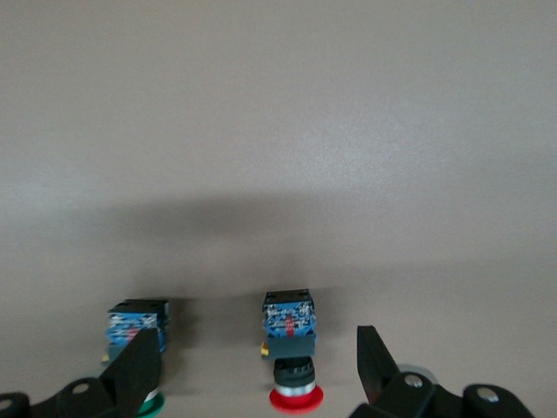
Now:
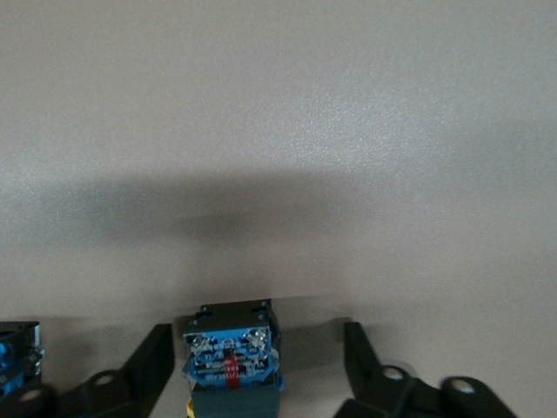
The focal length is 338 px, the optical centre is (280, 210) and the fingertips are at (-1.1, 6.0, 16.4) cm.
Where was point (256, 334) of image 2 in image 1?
[303, 306]
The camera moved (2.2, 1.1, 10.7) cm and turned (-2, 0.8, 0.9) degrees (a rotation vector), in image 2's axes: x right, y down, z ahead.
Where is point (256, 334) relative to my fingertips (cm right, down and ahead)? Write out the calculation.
In image 1: (303, 306)
Lens distortion: small
Without the rotation = (303, 306) rotated by (2, -0.8, -0.9) degrees = (299, 293)
Shift in x = 299 - 256 = 43 px
Pixels from centre = 299 - 280 = 19 px
Depth = (focal length · move right - pixels from centre · move ahead) / shift = (338 · 2.2 - 19 · 10.7) / 43 = (743.6 - 203.3) / 43 = 540.3 / 43 = 12.6 cm
Right of the camera = (x - centre x) · depth / focal length = (256 - 280) · 12.6 / 338 = -0.9 cm
Down from the camera = (y - centre y) · depth / focal length = (334 - 210) · 12.6 / 338 = 4.6 cm
Offset = (right, down, depth) - fingertips = (-0.9, 4.6, 12.6) - (-1.1, 6.0, 16.4) = (0.2, -1.4, -3.8) cm
Is that point where the fingertips would close? maybe
